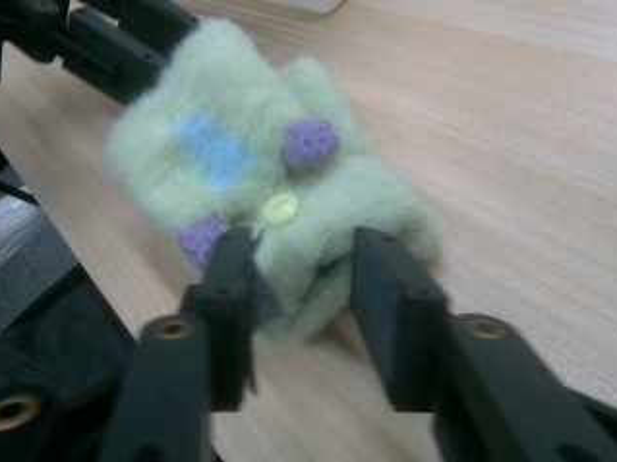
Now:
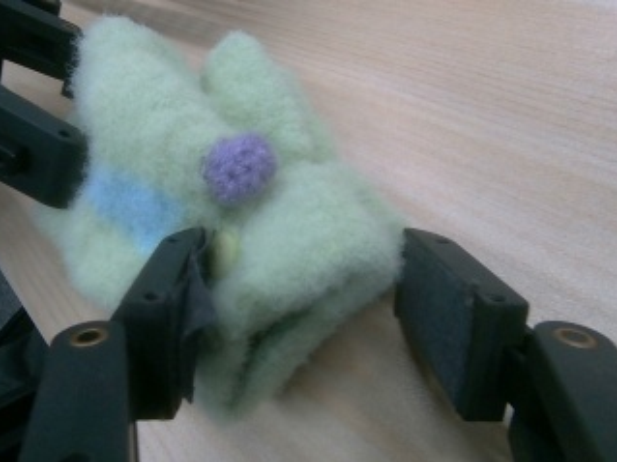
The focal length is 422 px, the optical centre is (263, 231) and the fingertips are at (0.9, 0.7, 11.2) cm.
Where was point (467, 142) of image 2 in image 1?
[483, 154]
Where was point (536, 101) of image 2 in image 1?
[542, 126]
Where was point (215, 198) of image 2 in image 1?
[288, 158]
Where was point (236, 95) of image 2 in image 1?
[306, 100]
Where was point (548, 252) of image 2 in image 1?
[546, 242]
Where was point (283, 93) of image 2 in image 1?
[342, 106]
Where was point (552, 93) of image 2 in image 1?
[555, 121]
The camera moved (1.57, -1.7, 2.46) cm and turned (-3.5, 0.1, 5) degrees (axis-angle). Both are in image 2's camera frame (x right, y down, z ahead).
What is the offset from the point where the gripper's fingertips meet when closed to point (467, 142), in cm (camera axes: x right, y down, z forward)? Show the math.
Match in image 1: (483, 154)
Lens distortion: small
Without the rotation = (483, 154) rotated by (3.5, -0.1, -5) degrees = (476, 108)
Shift in y = 108 - 142 = -34 px
Pixels from centre = 108 - 231 = -123 px
Depth = (focal length * move down - pixels from centre * move ahead) / shift = (422 * (-1.7) - (-123) * 2.46) / (-34) = (-717.4 - (-302.58)) / (-34) = -414.82 / (-34) = 12.2 cm
Right of the camera = (x - centre x) * depth / focal length = (467 - 263) * 12.2 / 422 = 5.9 cm
Down from the camera = (y - centre y) * depth / focal length = (142 - 231) * 12.2 / 422 = -2.6 cm
Offset = (right, down, depth) - fingertips = (5.9, -2.6, 12.2) - (0.9, 0.7, 11.2) = (5.0, -3.3, 1.0) cm
Between the fingers? no
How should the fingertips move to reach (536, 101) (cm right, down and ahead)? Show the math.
Match in image 1: (542, 126)
Lens distortion: small
Without the rotation = (542, 126) rotated by (3.5, -0.1, -5) degrees = (535, 74)
Shift in y = 74 - 101 = -27 px
Pixels from centre = 74 - 231 = -157 px
Depth = (focal length * move down - pixels from centre * move ahead) / shift = (422 * (-1.7) - (-157) * 2.46) / (-27) = (-717.4 - (-386.22)) / (-27) = -331.18 / (-27) = 12.3 cm
Right of the camera = (x - centre x) * depth / focal length = (536 - 263) * 12.3 / 422 = 8.0 cm
Down from the camera = (y - centre y) * depth / focal length = (101 - 231) * 12.3 / 422 = -3.8 cm
Offset = (right, down, depth) - fingertips = (8.0, -3.8, 12.3) - (0.9, 0.7, 11.2) = (7.1, -4.5, 1.1) cm
Between the fingers? no
